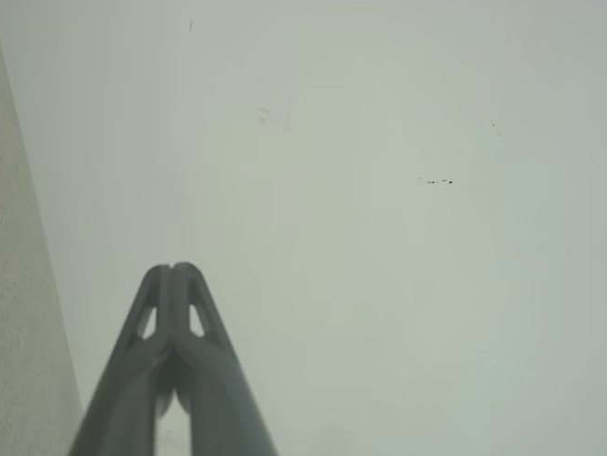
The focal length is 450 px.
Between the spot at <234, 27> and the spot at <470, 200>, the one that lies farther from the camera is the spot at <470, 200>.
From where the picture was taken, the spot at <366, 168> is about 657 millimetres away.
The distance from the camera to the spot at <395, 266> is 758 millimetres.
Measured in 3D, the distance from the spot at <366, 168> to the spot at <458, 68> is 159 millimetres.
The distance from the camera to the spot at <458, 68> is 613 millimetres.
